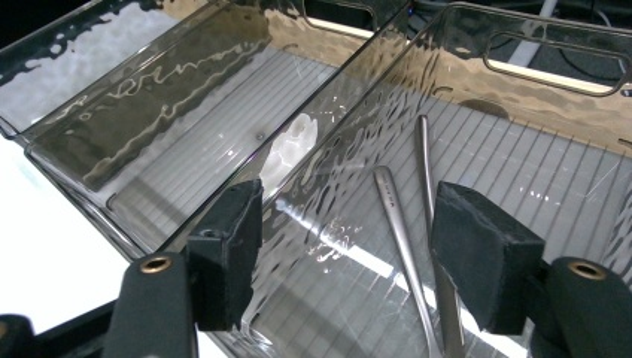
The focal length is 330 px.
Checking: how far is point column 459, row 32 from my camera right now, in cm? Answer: It's about 24.4 centimetres away.
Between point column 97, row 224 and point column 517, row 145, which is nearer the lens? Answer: The nearer one is point column 97, row 224.
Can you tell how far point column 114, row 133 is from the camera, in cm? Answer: The camera is 28.0 centimetres from point column 114, row 133.
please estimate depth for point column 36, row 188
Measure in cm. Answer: Estimated at 30.9 centimetres.
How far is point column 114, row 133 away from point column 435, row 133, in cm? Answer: Estimated: 27.3 centimetres.
